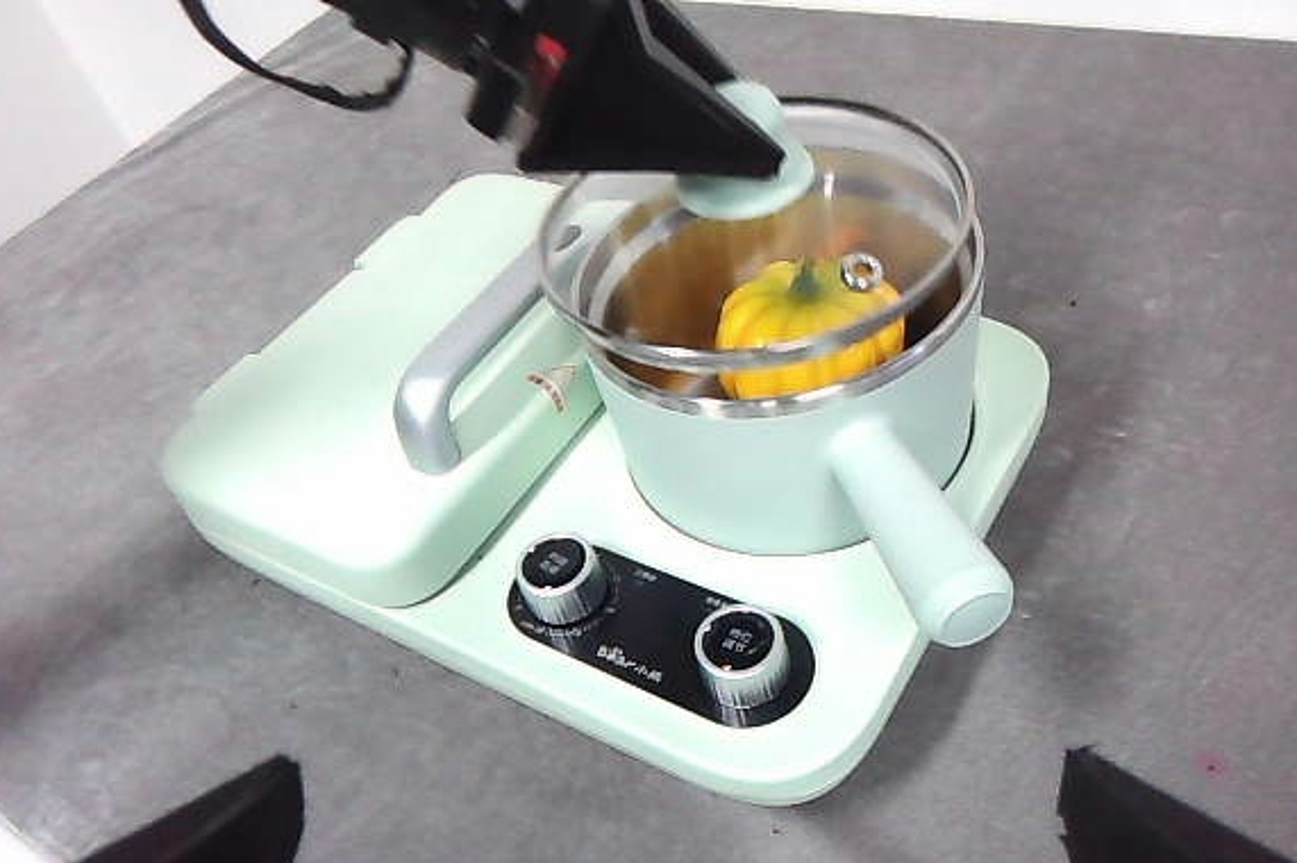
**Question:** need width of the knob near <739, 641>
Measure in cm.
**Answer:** 3.2 cm.

